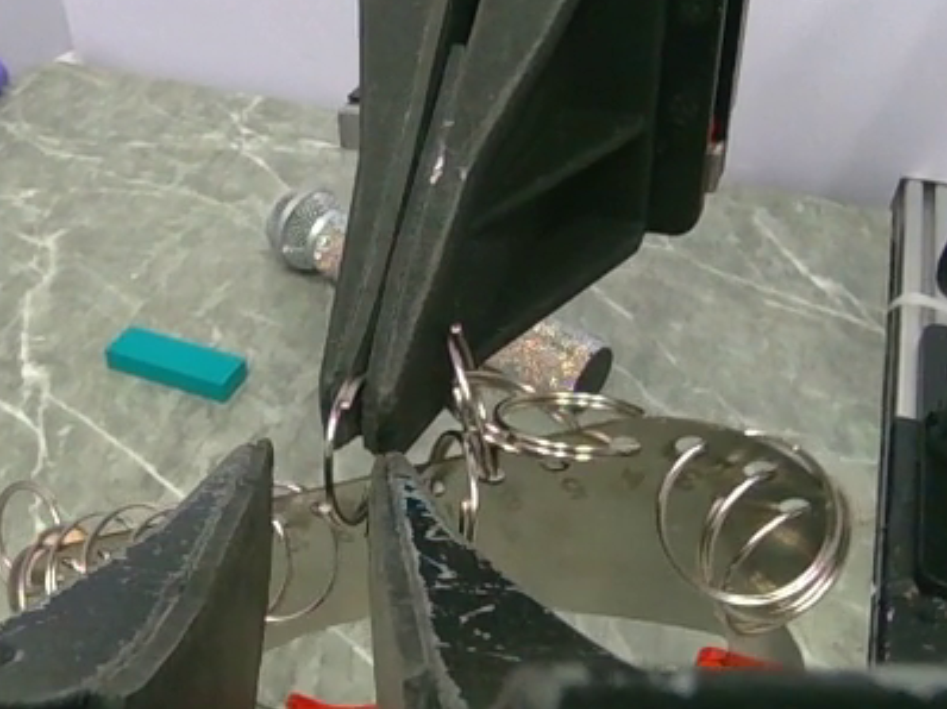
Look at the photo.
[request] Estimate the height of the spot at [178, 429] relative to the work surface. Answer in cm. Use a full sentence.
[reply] Relative to the work surface, the height of the spot at [178, 429] is 0.0 centimeters.
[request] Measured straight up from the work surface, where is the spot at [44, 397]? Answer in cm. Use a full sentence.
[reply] Relative to the work surface, the height of the spot at [44, 397] is 0.0 centimeters.
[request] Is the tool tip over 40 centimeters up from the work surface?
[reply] nope
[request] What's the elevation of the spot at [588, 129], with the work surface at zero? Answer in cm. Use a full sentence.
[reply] Relative to the work surface, the height of the spot at [588, 129] is 27.9 centimeters.
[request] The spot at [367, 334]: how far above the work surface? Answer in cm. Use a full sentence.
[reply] Relative to the work surface, the height of the spot at [367, 334] is 26.7 centimeters.
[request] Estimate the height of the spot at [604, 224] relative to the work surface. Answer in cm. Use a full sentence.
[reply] The spot at [604, 224] is 25.7 centimeters above the work surface.
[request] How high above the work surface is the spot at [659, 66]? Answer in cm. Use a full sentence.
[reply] Relative to the work surface, the height of the spot at [659, 66] is 28.6 centimeters.
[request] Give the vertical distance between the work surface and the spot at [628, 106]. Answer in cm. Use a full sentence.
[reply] Relative to the work surface, the height of the spot at [628, 106] is 28.0 centimeters.
